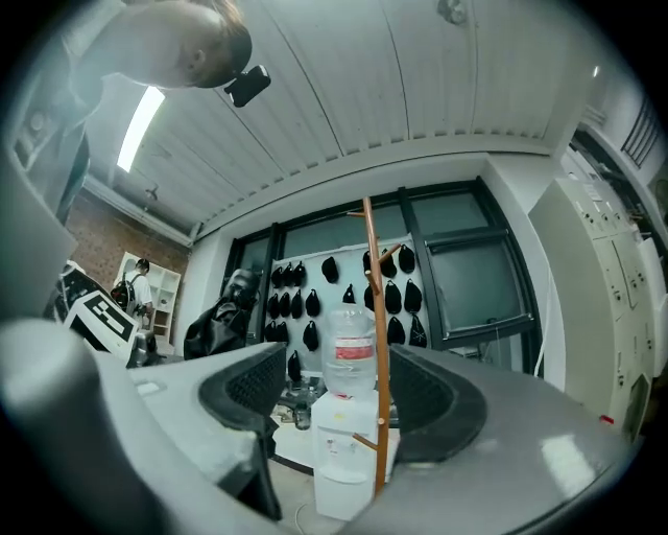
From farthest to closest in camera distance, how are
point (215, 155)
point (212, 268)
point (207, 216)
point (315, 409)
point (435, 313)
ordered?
1. point (207, 216)
2. point (212, 268)
3. point (215, 155)
4. point (435, 313)
5. point (315, 409)

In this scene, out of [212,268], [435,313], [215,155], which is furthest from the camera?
[212,268]

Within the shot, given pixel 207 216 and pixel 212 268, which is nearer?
pixel 212 268

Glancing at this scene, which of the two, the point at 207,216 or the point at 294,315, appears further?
the point at 207,216

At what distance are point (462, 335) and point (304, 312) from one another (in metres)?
1.377

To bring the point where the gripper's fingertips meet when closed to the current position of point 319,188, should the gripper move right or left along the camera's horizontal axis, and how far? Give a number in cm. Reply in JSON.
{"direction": "left", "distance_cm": 15.4}

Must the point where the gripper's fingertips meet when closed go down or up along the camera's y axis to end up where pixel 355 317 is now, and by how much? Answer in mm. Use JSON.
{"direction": "down", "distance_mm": 178}

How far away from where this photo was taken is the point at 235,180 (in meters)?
1.632

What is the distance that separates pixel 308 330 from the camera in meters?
1.403

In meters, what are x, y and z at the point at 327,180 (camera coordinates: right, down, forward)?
(-0.083, -0.933, 1.545)

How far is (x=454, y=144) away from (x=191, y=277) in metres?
3.970

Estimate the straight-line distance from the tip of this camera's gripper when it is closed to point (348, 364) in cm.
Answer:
65.9

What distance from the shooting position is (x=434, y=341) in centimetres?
96.0

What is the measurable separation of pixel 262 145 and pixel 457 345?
8.020 feet

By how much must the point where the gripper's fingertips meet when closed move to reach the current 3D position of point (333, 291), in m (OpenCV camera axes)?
(-0.008, 0.164, 1.382)

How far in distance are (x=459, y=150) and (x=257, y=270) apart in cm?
264.5

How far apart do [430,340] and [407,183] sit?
148.5 centimetres

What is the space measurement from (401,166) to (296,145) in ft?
3.434

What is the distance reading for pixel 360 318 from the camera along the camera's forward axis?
719 mm

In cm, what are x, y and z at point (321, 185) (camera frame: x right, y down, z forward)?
(-13.9, -88.4, 156.8)

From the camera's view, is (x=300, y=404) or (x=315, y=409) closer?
(x=315, y=409)

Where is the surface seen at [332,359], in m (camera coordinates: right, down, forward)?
(-0.012, 0.428, 0.675)

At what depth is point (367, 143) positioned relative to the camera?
1323mm

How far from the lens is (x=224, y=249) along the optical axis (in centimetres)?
218.9

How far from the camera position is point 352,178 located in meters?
1.443

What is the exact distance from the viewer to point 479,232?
41.59 inches

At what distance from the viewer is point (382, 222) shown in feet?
5.227
